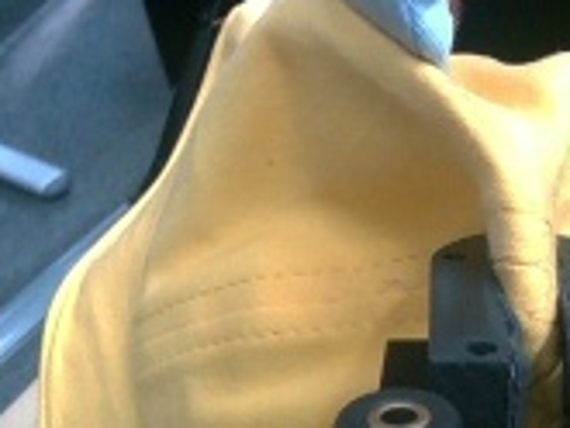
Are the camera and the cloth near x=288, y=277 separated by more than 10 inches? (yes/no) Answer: No
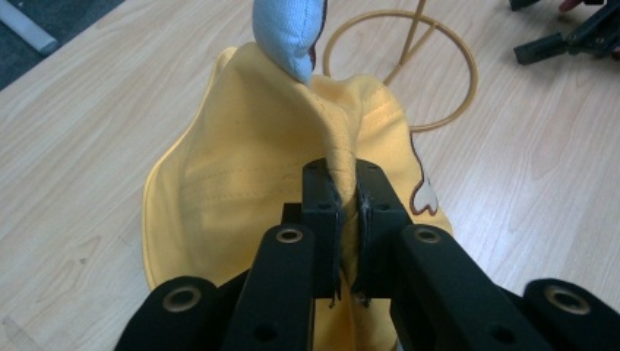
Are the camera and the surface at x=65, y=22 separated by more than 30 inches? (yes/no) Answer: Yes
